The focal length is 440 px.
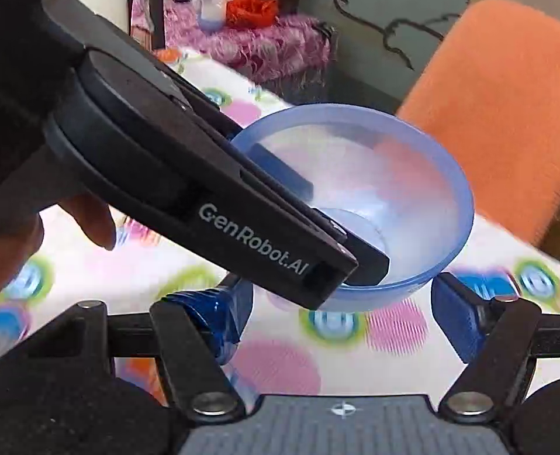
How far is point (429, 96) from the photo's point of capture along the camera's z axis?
0.789 metres

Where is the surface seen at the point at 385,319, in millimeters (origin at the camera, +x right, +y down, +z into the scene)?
(75, 68, 308)

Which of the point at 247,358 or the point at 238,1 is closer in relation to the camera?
the point at 247,358

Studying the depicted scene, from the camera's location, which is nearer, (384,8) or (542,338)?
(542,338)

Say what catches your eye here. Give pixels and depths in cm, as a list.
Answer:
- bowl (404, 190): 16.3 cm

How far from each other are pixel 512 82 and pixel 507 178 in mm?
177

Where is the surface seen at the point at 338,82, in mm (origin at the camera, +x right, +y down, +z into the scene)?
(221, -560, 1614)

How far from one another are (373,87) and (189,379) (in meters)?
1.597

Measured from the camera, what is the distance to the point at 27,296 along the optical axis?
0.941ft

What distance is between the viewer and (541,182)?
65.5 centimetres

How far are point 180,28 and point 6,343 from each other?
4.335 feet

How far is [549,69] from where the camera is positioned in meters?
0.614

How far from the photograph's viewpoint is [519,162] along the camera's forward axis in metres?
0.684

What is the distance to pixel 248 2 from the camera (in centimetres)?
137.8

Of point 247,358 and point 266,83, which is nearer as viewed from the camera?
point 247,358

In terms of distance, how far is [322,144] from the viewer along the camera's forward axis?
16.6 centimetres

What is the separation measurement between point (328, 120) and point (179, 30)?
1.363m

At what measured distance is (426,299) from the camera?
321mm
